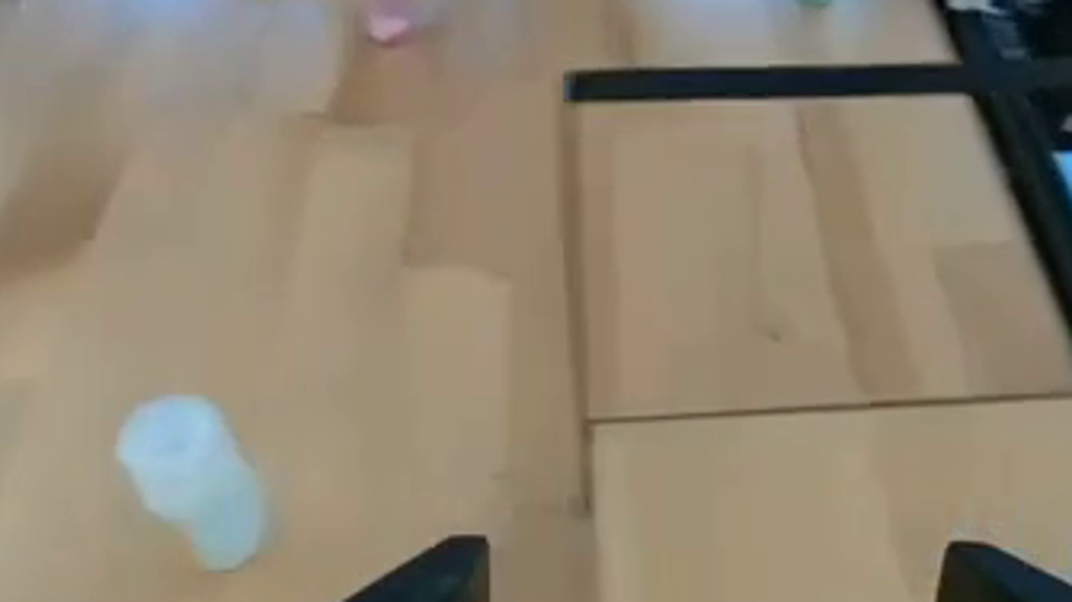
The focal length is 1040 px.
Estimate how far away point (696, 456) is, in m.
0.342
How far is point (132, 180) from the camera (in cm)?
49.1
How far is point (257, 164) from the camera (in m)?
0.501
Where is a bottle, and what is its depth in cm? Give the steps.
Position in the image: (190, 481)
Edge pixels: (151, 511), (239, 453)
Span in pixels = sqrt((239 - 151)^2 + (511 - 453)^2) = 105 px
Actual span: about 3.3 cm
Depth = focal length * actual span / span in pixels = 1040 * 3.3 / 105 = 32.7 cm
